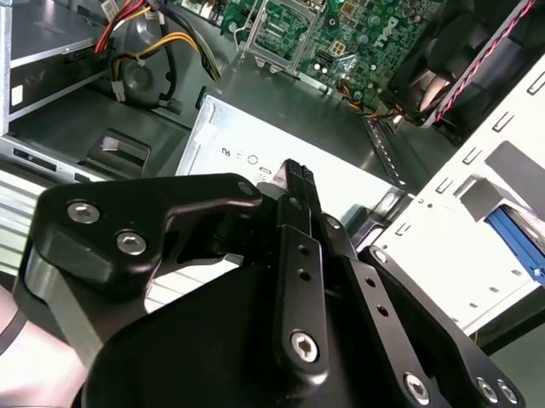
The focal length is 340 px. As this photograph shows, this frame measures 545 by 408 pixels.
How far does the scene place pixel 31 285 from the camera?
0.077 meters

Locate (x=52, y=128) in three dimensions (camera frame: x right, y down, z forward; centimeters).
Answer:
(-17.1, -5.8, 26.0)

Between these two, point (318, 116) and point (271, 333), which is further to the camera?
point (318, 116)

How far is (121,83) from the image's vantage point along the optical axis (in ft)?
1.069

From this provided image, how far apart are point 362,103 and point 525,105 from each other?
16.8 cm

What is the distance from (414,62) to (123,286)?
0.829ft

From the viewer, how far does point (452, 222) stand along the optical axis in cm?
41.7

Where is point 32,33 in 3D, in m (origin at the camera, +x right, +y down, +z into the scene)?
(-0.164, -0.116, 0.229)

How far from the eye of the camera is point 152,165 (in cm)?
27.9

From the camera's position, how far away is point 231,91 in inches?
8.37

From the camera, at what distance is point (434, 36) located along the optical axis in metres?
0.238

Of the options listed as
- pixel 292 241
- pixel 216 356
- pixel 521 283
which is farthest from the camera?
pixel 521 283

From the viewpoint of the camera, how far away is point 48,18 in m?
0.259

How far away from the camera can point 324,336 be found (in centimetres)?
6.8

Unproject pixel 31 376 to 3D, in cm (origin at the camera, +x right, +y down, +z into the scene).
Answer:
(-26.2, 19.0, 36.3)

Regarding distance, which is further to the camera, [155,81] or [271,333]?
[155,81]

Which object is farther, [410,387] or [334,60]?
[334,60]

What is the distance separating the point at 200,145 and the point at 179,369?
0.165m

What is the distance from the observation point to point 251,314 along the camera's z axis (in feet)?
0.251

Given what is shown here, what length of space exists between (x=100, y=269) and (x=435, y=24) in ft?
0.883

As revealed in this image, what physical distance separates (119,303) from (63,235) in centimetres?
1.8

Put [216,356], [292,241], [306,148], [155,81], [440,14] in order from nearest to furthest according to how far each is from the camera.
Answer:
[216,356]
[292,241]
[306,148]
[440,14]
[155,81]
